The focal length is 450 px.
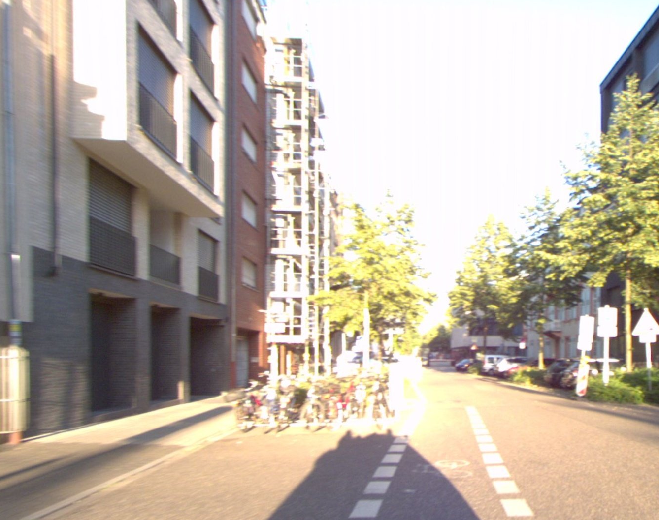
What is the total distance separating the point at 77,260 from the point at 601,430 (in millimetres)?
11221

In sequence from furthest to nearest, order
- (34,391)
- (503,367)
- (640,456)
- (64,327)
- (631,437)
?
(503,367) > (64,327) > (34,391) > (631,437) > (640,456)

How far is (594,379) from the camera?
14.7m

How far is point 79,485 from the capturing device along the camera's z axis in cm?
623

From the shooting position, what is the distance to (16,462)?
756cm

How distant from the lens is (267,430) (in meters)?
9.28

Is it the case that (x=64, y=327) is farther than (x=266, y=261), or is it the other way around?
(x=266, y=261)

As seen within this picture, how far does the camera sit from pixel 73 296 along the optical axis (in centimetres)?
1038

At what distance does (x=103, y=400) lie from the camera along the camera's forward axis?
11847 mm

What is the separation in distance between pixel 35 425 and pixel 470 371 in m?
36.9

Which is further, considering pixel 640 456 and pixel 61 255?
pixel 61 255

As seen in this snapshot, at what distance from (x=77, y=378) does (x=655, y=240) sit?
17.0 m

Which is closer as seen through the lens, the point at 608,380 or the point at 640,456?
the point at 640,456

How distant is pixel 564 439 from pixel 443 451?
2437mm

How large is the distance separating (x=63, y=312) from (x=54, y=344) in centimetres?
66

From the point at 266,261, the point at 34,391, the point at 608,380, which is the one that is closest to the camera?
the point at 34,391

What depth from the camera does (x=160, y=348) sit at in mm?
14447

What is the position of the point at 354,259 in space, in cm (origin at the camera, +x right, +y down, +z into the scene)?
(91, 2, 1449)

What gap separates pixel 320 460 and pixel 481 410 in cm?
682

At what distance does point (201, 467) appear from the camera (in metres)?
6.90

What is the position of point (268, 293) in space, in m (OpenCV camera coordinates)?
(-2.67, 1.74, 22.94)

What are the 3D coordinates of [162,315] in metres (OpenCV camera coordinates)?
(-4.68, 1.79, 14.63)

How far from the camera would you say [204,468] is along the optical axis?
265 inches
